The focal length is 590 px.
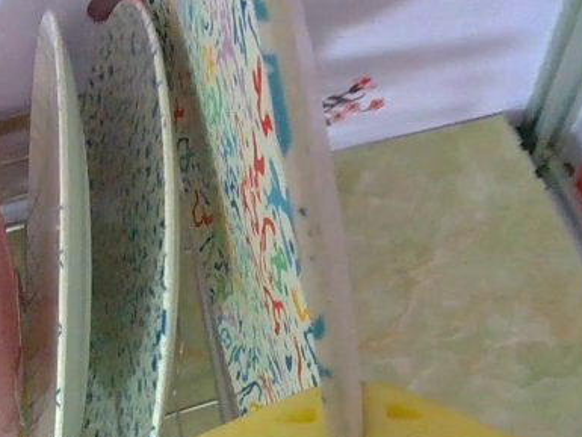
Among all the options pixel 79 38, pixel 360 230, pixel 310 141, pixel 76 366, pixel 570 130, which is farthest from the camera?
pixel 570 130

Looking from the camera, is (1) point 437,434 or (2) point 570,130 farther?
(2) point 570,130

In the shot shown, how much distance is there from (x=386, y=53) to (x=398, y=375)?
0.725ft

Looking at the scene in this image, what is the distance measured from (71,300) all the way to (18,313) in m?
0.18

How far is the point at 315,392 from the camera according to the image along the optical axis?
3.41 inches

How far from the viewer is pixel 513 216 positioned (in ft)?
1.44

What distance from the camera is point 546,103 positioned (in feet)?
1.53

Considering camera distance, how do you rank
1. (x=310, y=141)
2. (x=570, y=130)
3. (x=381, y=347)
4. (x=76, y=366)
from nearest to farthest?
(x=310, y=141) < (x=76, y=366) < (x=381, y=347) < (x=570, y=130)

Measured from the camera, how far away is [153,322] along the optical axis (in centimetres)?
20.3

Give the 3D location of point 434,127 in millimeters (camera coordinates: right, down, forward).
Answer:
(122, -77, 489)

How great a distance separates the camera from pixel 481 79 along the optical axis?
45.0cm

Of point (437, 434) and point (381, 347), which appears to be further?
point (381, 347)

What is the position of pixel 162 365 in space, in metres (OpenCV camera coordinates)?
(-0.041, 0.047, 0.196)

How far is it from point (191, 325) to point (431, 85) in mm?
253

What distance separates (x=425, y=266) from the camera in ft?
1.40

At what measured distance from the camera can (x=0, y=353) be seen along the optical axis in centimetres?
30.1

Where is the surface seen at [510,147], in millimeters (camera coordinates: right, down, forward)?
(181, -59, 471)

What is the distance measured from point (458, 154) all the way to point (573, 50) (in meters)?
0.12

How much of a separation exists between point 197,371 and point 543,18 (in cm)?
34.8

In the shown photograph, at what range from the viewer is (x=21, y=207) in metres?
0.46

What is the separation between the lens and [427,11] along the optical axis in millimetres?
383

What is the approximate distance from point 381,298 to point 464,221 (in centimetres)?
9.0

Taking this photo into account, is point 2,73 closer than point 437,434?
No
